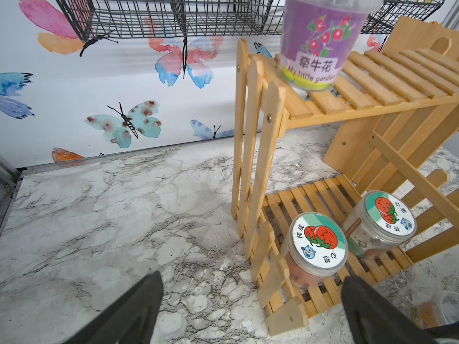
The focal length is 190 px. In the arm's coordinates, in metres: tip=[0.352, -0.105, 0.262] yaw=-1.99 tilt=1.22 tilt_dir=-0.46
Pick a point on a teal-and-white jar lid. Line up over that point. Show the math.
Teal-and-white jar lid: pixel (318, 247)
Where the gripper would land: (233, 338)
Gap right in the picture: about 0.105 m
Gap up in the picture: about 0.083 m
Picture right, in the arm's axes = (cos(yaw), sin(yaw)) = (cos(-1.99), sin(-1.99)) = (-0.407, -0.913)
Picture up, in the arm's axes = (-sin(yaw), cos(yaw)) = (0.913, -0.407)
Move = gap right * picture right + gap up * picture up = 0.105 * (-0.407, -0.913) + 0.083 * (0.913, -0.407) = (0.033, -0.130) m
Target = tip + move = (0.352, -0.105) + (0.033, -0.130) = (0.385, -0.235) m
Distance to move = sqrt(0.033^2 + (-0.130)^2) = 0.134 m
Lined up before moving (within 0.02 m)? 0.134 >= 0.02, so no
